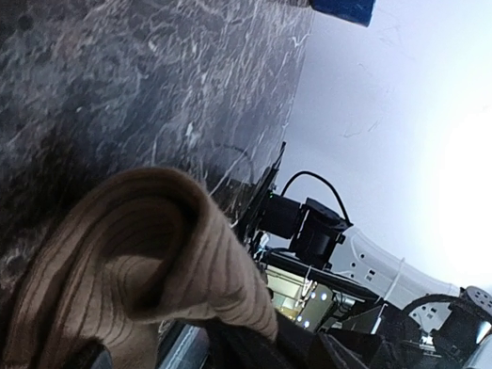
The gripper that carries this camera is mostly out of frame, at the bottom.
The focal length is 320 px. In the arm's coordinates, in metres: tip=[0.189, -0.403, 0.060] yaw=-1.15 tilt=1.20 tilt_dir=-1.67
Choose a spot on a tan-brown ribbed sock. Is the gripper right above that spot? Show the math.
Tan-brown ribbed sock: pixel (146, 254)
Spot straight below the gripper: (130, 318)
Offset right in the picture ~ 0.018 m
Offset up in the picture ~ 0.014 m
Picture right, in the arm's axes = (cos(yaw), sin(yaw)) = (cos(-1.15), sin(-1.15)) = (0.408, -0.913)
Picture up, in the arm's axes = (-sin(yaw), cos(yaw)) = (0.913, 0.408)
Move = offset right * picture right + offset up * picture up = 0.018 * (0.408, -0.913) + 0.014 * (0.913, 0.408) = (0.020, -0.011) m
Target = tip + move = (0.189, -0.403) + (0.020, -0.011) = (0.209, -0.414) m
Distance to move = sqrt(0.020**2 + (-0.011)**2) = 0.023 m
Lined up (within 0.02 m)? 0.023 >= 0.02, so no
